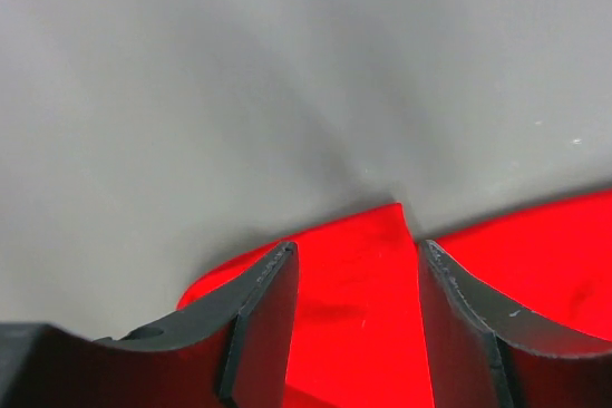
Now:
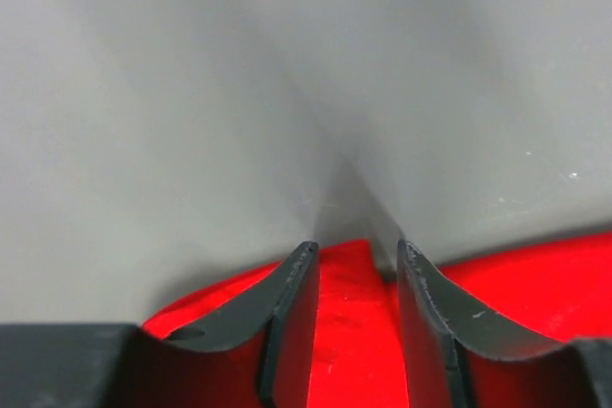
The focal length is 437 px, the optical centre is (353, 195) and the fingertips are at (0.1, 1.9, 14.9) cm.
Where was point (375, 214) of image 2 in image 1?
[407, 179]
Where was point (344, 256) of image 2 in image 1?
[376, 218]
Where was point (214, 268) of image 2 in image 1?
[259, 233]
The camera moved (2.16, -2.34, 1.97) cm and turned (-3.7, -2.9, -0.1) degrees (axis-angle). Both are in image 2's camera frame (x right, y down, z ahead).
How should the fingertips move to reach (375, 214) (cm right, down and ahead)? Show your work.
Match in image 1: (407, 179)
Lens distortion: small
Without the rotation = (407, 179) rotated by (3.7, 2.9, 0.1) degrees = (430, 151)
Parallax in y = 151 − 214 = -63 px
Pixels from centre = 151 − 195 = -44 px
Depth = (focal length × move down − pixels from centre × move ahead) ÷ parallax = (437 × (-2.34) − (-44) × 1.97) ÷ (-63) = (-1022.58 − (-86.68)) ÷ (-63) = -935.9 ÷ (-63) = 14.9 cm
Right of the camera = (x − centre x) × depth ÷ focal length = (375 − 353) × 14.9 ÷ 437 = 0.8 cm
Down from the camera = (y − centre y) × depth ÷ focal length = (214 − 195) × 14.9 ÷ 437 = 0.6 cm
Offset = (right, down, depth) − fingertips = (0.8, 0.6, 14.9) − (0.1, 1.9, 14.9) = (0.7, -1.3, 0.0) cm
Between the fingers? maybe
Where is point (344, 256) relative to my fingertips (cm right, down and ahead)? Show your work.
Match in image 1: (376, 218)
Lens distortion: small
Without the rotation = (376, 218) rotated by (3.7, 2.9, 0.1) degrees = (398, 190)
Parallax in y = 190 − 256 = -66 px
Pixels from centre = 190 − 195 = -5 px
Depth = (focal length × move down − pixels from centre × move ahead) ÷ parallax = (437 × (-2.34) − (-5) × 1.97) ÷ (-66) = (-1022.58 − (-9.85)) ÷ (-66) = -1012.73 ÷ (-66) = 15.3 cm
Right of the camera = (x − centre x) × depth ÷ focal length = (344 − 353) × 15.3 ÷ 437 = -0.3 cm
Down from the camera = (y − centre y) × depth ÷ focal length = (256 − 195) × 15.3 ÷ 437 = 2.1 cm
Offset = (right, down, depth) − fingertips = (-0.3, 2.1, 15.3) − (0.1, 1.9, 14.9) = (-0.4, 0.2, 0.4) cm
Between the fingers? yes
